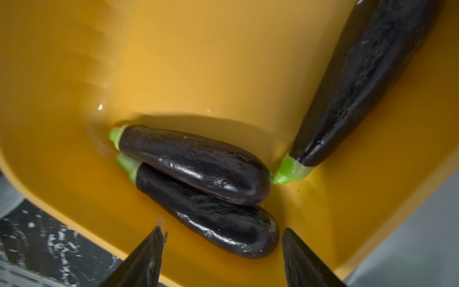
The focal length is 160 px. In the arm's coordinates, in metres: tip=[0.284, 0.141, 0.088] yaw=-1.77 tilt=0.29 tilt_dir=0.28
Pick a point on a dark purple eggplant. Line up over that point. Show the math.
Dark purple eggplant: at (241, 228)
Going straight down, the gripper lands at: (229, 203)
Offset right in the image ≈ 0.009 m
Offset up in the image ≈ -0.015 m
Image right, in the arm's axes = (cos(yaw), sin(yaw)) = (cos(-1.77), sin(-1.77)) = (-0.198, -0.980)
Image up, in the arm's axes = (-sin(yaw), cos(yaw)) = (0.980, -0.198)
Move = offset right * image right + offset up * image up = 0.009 * (-0.198, -0.980) + (-0.015) * (0.980, -0.198) = (-0.016, -0.006) m
Goal = tip + move = (0.284, 0.141) + (-0.016, -0.006) = (0.268, 0.135) m
Distance to move = sqrt((-0.016)^2 + (-0.006)^2) = 0.017 m
Lined up before the move (within 0.02 m)? 0.017 < 0.02, so yes
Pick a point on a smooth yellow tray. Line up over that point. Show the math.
Smooth yellow tray: at (214, 69)
Going straight down, the gripper lands at: (229, 203)
Offset right in the image ≈ -0.019 m
Offset up in the image ≈ 0.101 m
Image right, in the arm's axes = (cos(yaw), sin(yaw)) = (cos(-1.77), sin(-1.77)) = (-0.198, -0.980)
Image up, in the arm's axes = (-sin(yaw), cos(yaw)) = (0.980, -0.198)
Move = offset right * image right + offset up * image up = -0.019 * (-0.198, -0.980) + 0.101 * (0.980, -0.198) = (0.103, -0.001) m
Goal = tip + move = (0.284, 0.141) + (0.103, -0.001) = (0.387, 0.140) m
Distance to move = sqrt(0.103^2 + (-0.001)^2) = 0.103 m
Lined up before the move (within 0.02 m)? 0.103 >= 0.02, so no
